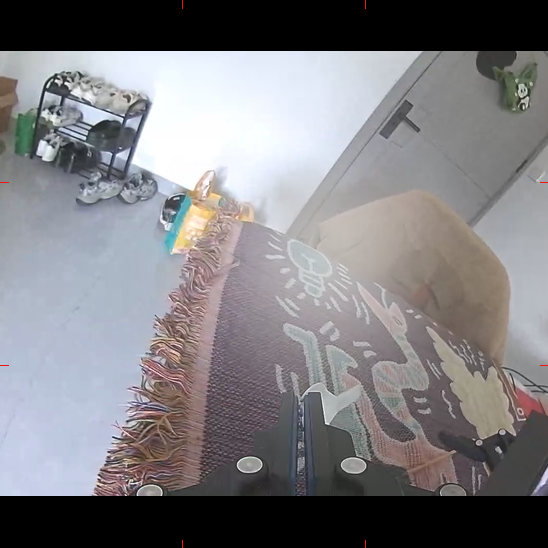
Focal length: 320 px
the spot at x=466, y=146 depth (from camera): 1.38 m
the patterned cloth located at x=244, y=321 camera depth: 0.31 m
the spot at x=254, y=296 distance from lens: 0.34 m
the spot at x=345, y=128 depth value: 1.45 m
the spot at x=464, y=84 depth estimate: 1.18 m
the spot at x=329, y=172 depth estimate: 1.59 m
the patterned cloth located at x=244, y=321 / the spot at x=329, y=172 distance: 1.43 m
